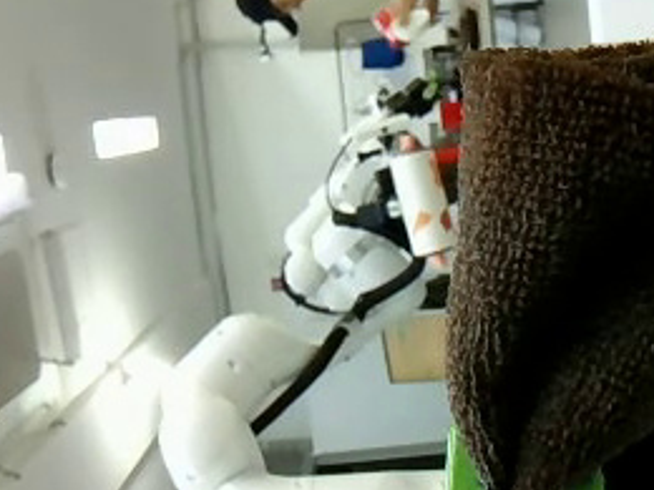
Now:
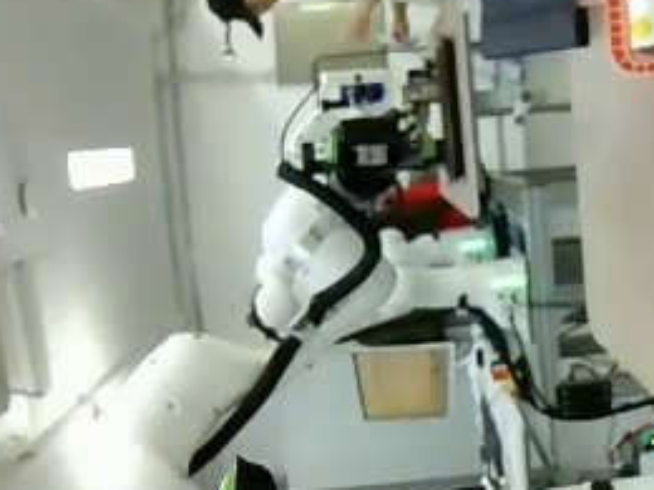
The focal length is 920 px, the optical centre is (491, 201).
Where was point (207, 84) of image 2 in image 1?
[229, 50]
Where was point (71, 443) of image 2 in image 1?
[101, 409]
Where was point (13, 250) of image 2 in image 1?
[42, 221]
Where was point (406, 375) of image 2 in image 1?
[431, 339]
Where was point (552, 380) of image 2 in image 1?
hidden
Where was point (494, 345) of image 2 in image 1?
hidden
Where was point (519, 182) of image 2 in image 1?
hidden
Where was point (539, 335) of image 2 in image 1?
hidden
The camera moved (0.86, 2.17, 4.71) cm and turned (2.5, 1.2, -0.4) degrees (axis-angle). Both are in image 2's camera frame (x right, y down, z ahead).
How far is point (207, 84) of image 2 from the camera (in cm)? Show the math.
Match in image 1: (229, 50)
Lens distortion: too large to triangulate
Depth by eye: about 513.7 cm
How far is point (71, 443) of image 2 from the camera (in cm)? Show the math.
Match in image 1: (101, 409)
Lens distortion: too large to triangulate
Depth by eye: about 334.3 cm
